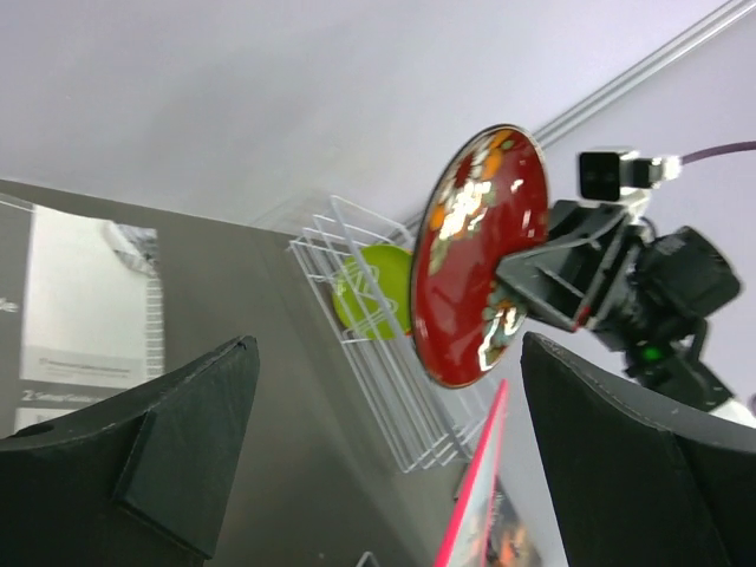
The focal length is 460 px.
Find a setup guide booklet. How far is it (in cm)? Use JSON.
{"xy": [79, 280], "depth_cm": 35.9}
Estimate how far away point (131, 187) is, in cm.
45.7
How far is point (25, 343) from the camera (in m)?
0.307
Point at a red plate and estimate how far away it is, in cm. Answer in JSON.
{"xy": [487, 213], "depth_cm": 28.7}
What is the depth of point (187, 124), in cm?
42.3
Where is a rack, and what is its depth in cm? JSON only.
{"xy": [431, 424], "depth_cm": 78.5}
